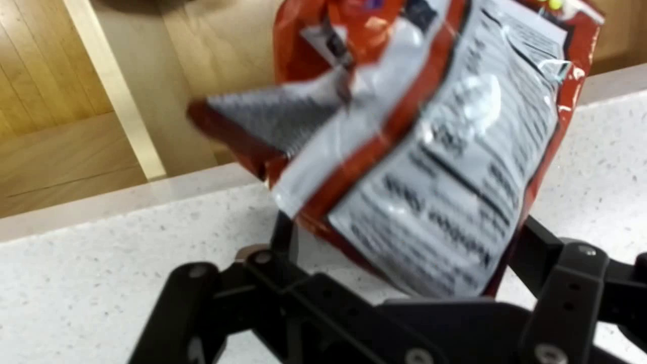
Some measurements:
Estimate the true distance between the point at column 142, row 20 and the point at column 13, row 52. Approximately 98.0cm.
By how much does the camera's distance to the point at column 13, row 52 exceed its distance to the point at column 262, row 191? Approximately 77.2cm.
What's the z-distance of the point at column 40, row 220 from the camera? Approximately 18.2cm.
